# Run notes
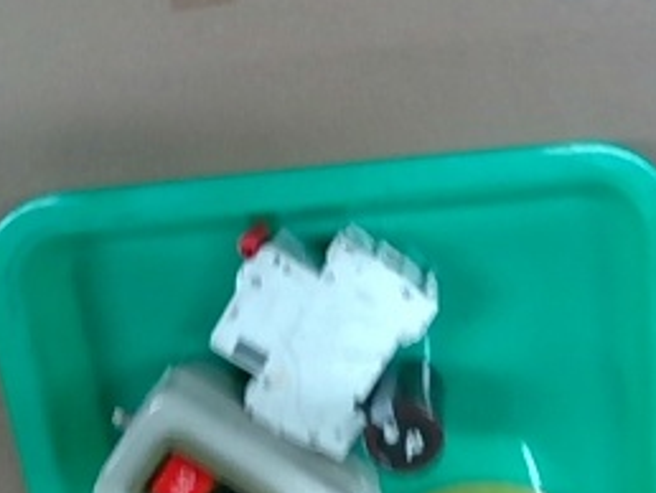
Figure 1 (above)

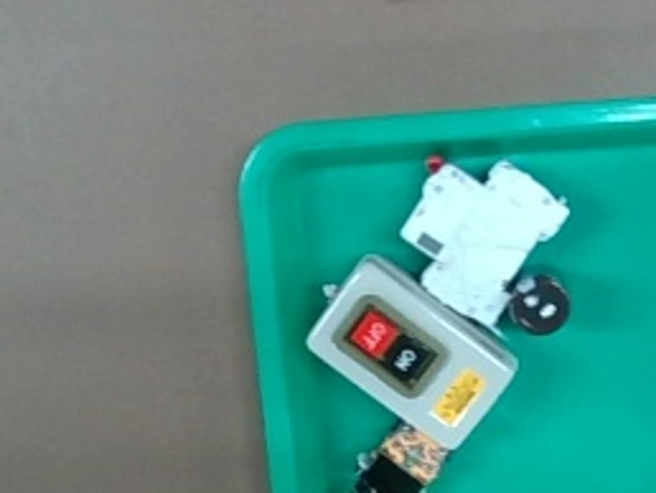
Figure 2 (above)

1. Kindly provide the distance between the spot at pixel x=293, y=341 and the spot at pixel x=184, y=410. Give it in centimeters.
My estimate is 8.7 cm.
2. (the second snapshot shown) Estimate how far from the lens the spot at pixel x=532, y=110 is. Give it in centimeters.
Approximately 50.4 cm.
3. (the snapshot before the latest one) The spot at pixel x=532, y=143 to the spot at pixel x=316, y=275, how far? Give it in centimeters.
I'd say 9.8 cm.
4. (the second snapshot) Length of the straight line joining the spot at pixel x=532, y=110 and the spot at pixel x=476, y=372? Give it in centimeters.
I get 13.6 cm.
